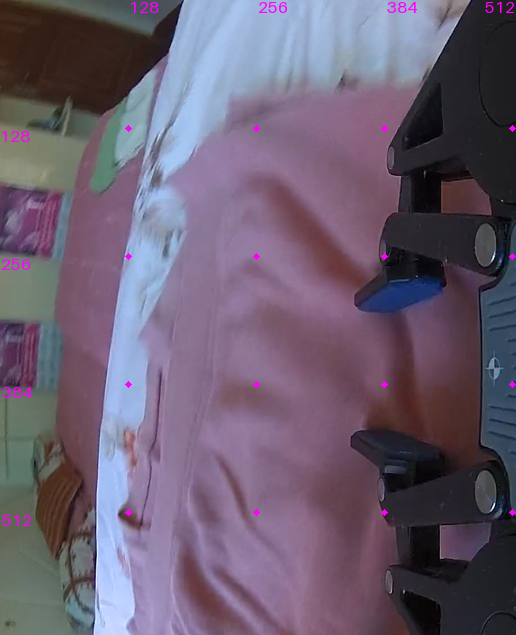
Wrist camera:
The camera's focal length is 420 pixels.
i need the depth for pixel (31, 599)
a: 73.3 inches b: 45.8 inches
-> b
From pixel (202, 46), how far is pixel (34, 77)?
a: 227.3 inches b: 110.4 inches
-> b
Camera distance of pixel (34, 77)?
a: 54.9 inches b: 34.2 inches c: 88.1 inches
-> c
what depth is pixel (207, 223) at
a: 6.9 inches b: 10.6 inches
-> b
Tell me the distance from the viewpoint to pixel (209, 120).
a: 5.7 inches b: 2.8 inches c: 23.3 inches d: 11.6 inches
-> d
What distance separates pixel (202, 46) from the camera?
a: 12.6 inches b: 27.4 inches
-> a
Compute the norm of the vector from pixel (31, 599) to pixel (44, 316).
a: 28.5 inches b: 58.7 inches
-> b
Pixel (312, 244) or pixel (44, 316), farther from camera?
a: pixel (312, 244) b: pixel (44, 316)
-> b
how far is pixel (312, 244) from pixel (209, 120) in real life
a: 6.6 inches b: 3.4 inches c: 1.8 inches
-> a
